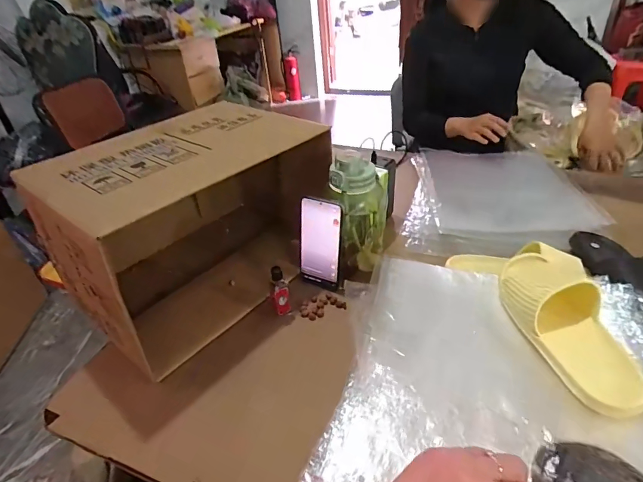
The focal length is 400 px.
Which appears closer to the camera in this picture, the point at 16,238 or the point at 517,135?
the point at 517,135

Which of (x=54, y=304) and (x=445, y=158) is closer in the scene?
(x=445, y=158)

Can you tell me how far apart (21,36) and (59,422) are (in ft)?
5.913

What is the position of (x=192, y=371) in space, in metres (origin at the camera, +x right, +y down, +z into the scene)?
(-0.185, 0.188, 0.579)

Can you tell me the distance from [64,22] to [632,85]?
281.1 centimetres

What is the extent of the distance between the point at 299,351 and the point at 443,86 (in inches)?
37.82

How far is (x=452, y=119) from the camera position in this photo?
3.650ft

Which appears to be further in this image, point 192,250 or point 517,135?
point 517,135

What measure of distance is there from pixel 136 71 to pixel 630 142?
242.7 centimetres

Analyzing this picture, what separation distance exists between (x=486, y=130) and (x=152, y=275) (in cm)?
84.8

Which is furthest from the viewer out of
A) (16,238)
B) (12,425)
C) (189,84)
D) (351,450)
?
(189,84)

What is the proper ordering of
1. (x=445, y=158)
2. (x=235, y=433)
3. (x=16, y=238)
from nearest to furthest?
(x=235, y=433) → (x=445, y=158) → (x=16, y=238)

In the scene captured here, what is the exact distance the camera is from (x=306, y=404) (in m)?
0.586

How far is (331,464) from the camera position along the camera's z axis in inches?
16.53

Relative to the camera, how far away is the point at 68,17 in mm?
1551

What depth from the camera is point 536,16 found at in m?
1.067

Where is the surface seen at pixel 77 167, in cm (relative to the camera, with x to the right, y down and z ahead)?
(-34.5, -10.4, 56.9)

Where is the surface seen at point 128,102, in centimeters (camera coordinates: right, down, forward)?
(-116.0, -83.4, 242.4)

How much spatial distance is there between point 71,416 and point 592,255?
2.678ft

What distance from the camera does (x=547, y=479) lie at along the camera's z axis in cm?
33.9

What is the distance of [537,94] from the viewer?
7.283ft

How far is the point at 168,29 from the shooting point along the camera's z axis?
8.146 feet

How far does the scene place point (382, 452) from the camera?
423mm
